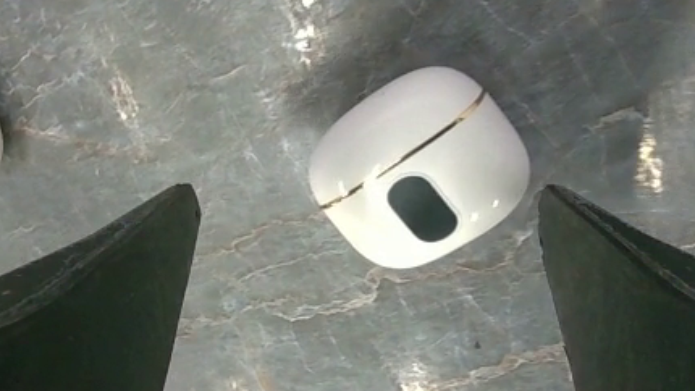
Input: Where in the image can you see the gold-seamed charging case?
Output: 419,165
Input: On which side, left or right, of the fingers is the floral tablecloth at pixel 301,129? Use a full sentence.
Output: I can't answer that: there isn't a floral tablecloth in the photo.
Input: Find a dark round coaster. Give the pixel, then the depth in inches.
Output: I can't answer that: there isn't a dark round coaster in the photo.
